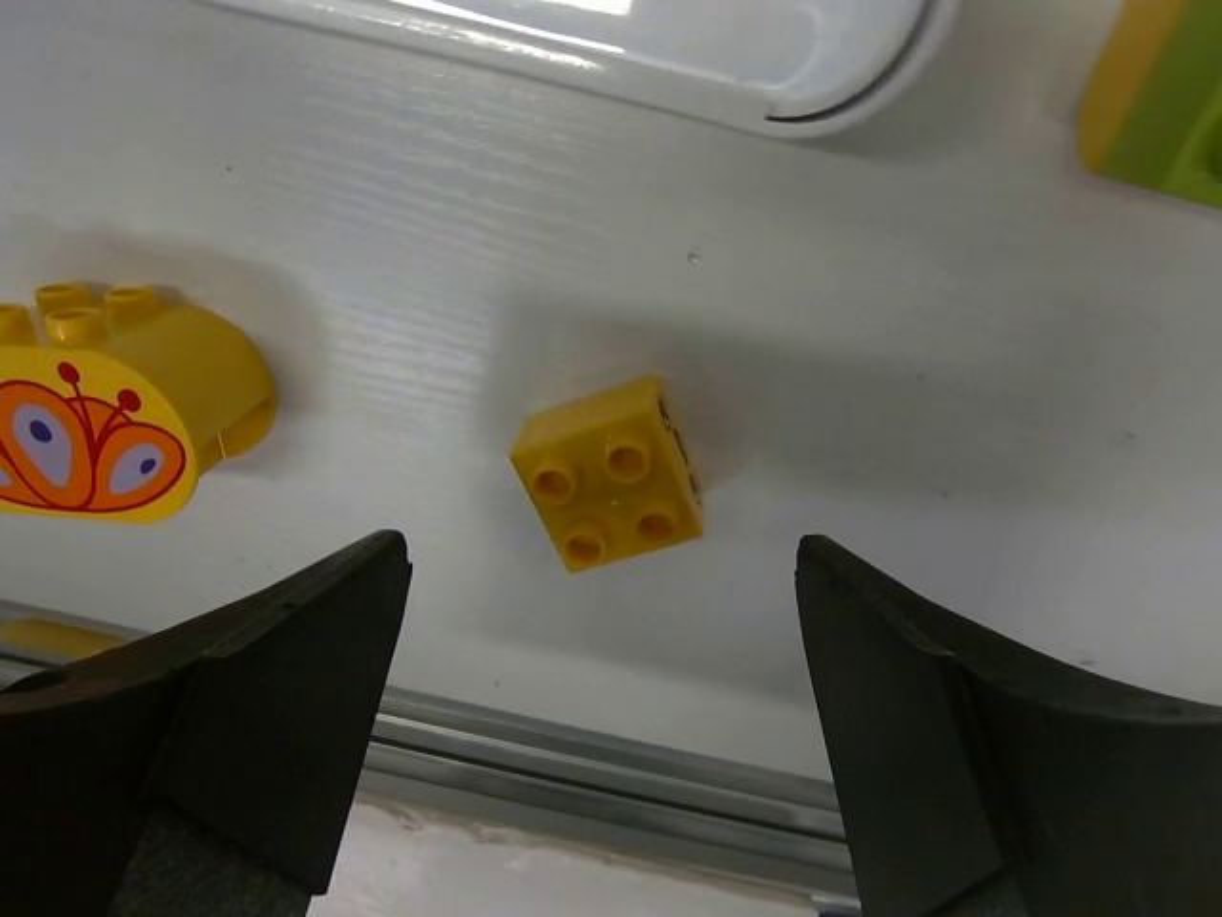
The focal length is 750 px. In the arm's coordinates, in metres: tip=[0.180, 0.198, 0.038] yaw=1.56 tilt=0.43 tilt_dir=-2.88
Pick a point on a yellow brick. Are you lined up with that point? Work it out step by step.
Yellow brick: pixel (608, 476)
Spot straight below the gripper: (603, 531)
Offset right in the image ≈ 0.001 m
Offset up in the image ≈ 0.012 m
Image right, in the arm's axes = (cos(yaw), sin(yaw)) = (cos(1.56), sin(1.56)) = (0.011, 1.000)
Image up, in the arm's axes = (-sin(yaw), cos(yaw)) = (-1.000, 0.011)
Move = offset right · image right + offset up · image up = 0.001 · (0.011, 1.000) + 0.012 · (-1.000, 0.011) = (-0.012, 0.001) m
Goal = tip + move = (0.180, 0.198) + (-0.012, 0.001) = (0.168, 0.199) m
Length of the move = √((-0.012)² + 0.001²) = 0.012 m
Lined up (within 0.02 m)? 0.012 < 0.02, so yes
